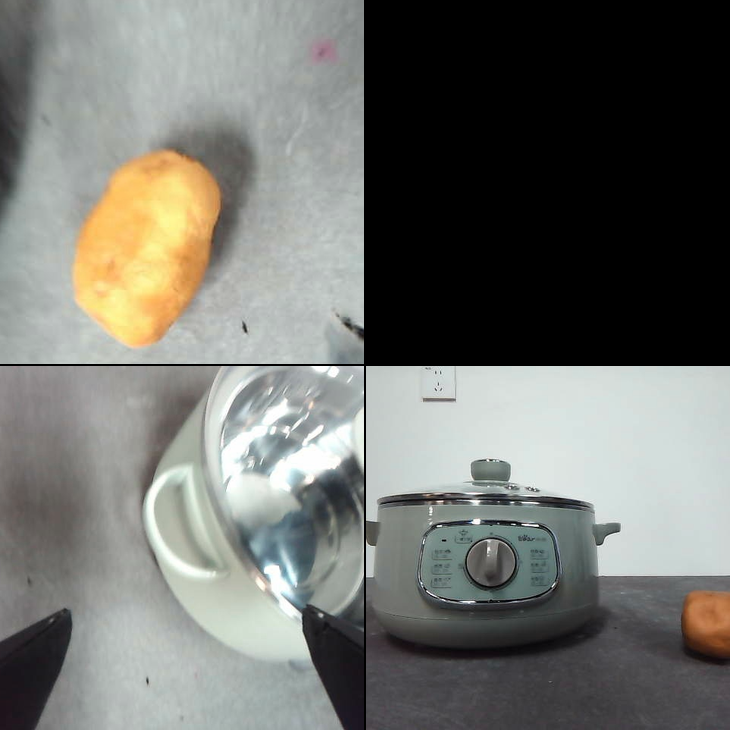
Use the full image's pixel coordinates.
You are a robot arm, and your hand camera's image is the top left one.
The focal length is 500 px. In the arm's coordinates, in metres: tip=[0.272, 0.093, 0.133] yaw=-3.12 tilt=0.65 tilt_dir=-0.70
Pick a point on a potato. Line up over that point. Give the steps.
Potato: pixel (145, 246)
Where the gripper would land: (286, 290)
Gap right in the picture ≈ -0.045 m
Gap up in the picture ≈ 0.020 m
Picture right, in the arm's axes = (cos(yaw), sin(yaw)) = (cos(-3.12), sin(-3.12)) = (-1.000, -0.022)
Picture up, in the arm's axes = (-sin(yaw), cos(yaw)) = (0.022, -1.000)
Move = gap right × picture right + gap up × picture up = -0.045 × (-1.000, -0.022) + 0.020 × (0.022, -1.000) = (0.045, -0.019) m
New position = tip + move = (0.272, 0.093) + (0.045, -0.019) = (0.317, 0.074) m
Length of the move = √(0.045² + (-0.019)²) = 0.049 m
Lined up before the move (within 0.02 m)? 0.049 ≥ 0.02, so no
